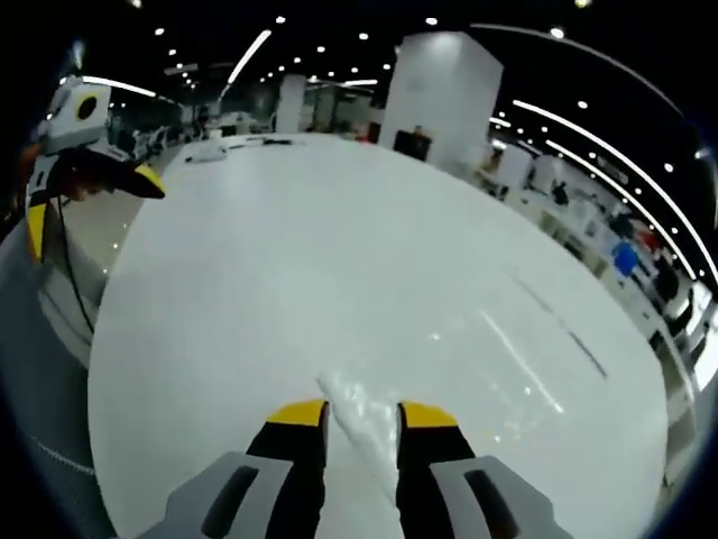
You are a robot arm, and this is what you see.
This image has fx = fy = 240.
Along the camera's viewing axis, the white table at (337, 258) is twenty-eight centimetres out.
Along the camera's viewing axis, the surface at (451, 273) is thirty-one centimetres out.
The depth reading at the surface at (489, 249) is forty-two centimetres.
